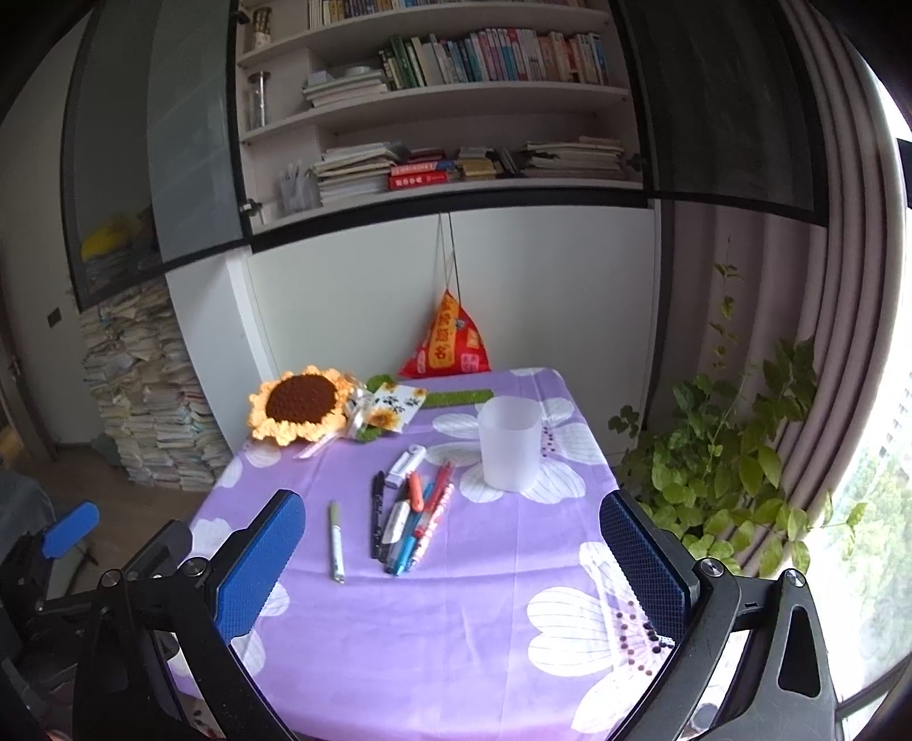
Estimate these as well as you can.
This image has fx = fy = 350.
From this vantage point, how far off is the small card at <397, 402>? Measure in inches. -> Approximately 22.5 in
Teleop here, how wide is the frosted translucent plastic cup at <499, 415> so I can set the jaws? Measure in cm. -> Approximately 6.8 cm
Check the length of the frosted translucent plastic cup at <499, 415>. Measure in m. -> Approximately 0.114 m
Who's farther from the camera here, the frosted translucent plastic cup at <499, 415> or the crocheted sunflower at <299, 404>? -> The crocheted sunflower
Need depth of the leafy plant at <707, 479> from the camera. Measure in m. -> Approximately 0.516 m
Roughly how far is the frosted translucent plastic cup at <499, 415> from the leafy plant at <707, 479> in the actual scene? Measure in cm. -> Approximately 45.4 cm
